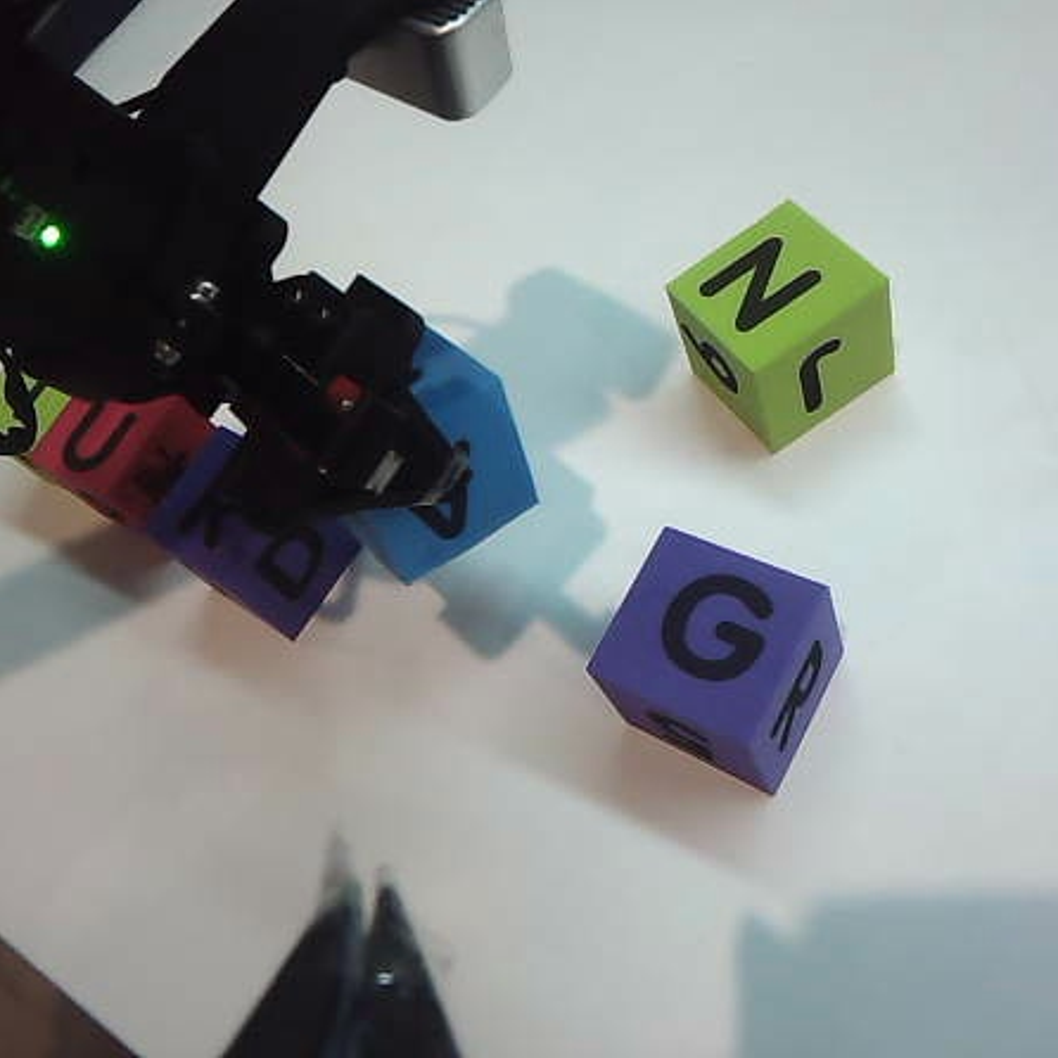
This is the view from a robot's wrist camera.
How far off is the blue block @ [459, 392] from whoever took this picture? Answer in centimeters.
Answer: About 30.1 cm
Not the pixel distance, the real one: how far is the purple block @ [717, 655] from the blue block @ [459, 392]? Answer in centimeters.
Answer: About 10.2 cm
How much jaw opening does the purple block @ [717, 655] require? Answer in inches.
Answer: About 2.6 in
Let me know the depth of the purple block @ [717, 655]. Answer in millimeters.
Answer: About 297 mm
